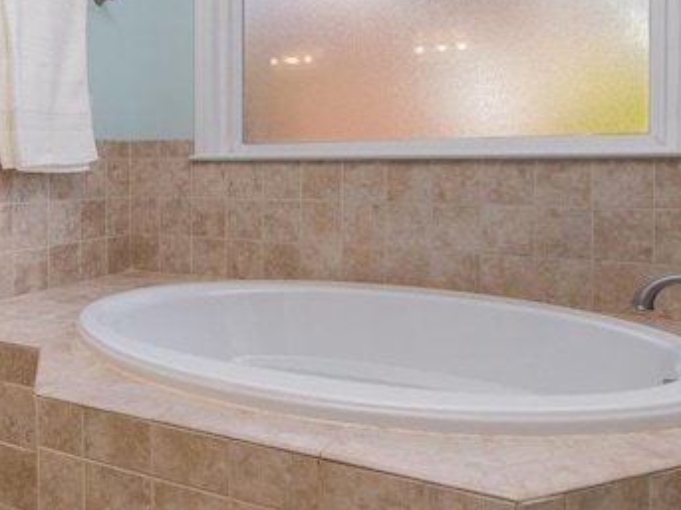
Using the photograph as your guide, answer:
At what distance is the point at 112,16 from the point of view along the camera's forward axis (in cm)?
214

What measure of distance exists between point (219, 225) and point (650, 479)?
161 centimetres

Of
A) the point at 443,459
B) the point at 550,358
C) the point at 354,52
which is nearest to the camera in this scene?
the point at 443,459

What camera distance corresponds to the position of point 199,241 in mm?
2221

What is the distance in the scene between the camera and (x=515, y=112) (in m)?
1.91

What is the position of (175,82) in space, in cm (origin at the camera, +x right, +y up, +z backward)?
(-64, 68, -220)

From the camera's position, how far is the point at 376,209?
199 cm

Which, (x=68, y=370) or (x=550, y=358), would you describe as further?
(x=550, y=358)

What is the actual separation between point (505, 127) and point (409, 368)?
2.62 ft

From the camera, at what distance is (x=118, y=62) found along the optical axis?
86.4 inches

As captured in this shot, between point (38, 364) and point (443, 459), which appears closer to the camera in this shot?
point (443, 459)

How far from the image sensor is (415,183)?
6.34 feet

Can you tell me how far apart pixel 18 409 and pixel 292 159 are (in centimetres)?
116

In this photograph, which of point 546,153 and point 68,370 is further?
point 546,153

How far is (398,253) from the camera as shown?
198cm

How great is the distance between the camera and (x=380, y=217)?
1.99 m

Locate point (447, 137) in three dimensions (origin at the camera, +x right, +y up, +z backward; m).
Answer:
(0.34, 0.39, -1.97)

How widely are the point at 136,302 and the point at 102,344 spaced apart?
1.46 ft

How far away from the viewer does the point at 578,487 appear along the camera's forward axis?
83 cm

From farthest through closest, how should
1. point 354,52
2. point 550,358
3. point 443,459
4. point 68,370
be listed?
point 354,52 → point 550,358 → point 68,370 → point 443,459

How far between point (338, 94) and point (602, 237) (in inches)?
37.1

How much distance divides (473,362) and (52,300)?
1267mm

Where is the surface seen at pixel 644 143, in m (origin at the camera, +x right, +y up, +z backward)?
(0.84, 0.32, -1.79)
